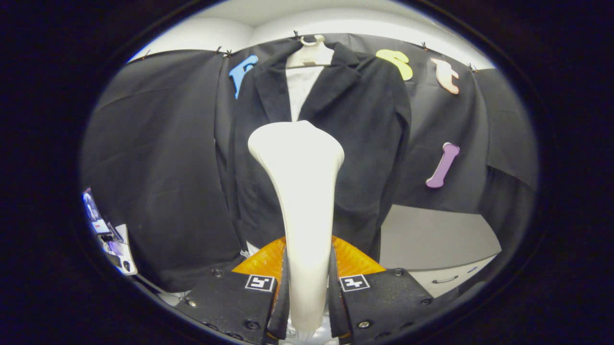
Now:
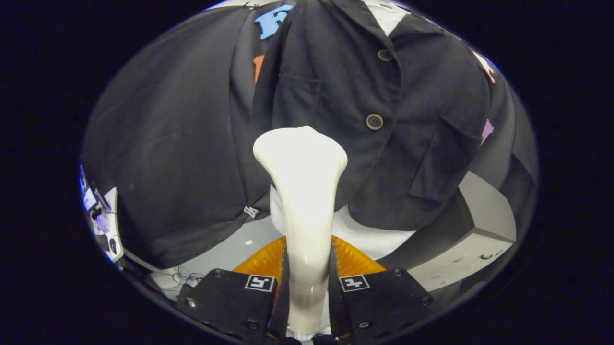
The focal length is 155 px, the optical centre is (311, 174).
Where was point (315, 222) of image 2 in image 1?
moved
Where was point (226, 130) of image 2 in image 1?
[218, 188]
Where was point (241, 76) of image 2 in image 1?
[224, 141]
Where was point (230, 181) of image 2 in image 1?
[225, 229]
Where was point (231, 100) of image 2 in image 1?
[219, 162]
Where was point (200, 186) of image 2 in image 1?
[200, 232]
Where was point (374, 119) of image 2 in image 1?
hidden
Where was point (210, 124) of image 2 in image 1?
[204, 184]
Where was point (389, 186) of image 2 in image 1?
hidden
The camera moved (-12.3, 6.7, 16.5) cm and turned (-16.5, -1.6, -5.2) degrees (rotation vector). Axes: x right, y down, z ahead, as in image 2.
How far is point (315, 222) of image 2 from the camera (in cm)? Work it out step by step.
Same point in image 1: it moved, so can't triangulate
Depth ~ 11.1 cm
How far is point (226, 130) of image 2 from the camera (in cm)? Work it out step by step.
Same point in image 1: (218, 188)
Lens distortion: too large to triangulate
Depth ~ 69.1 cm
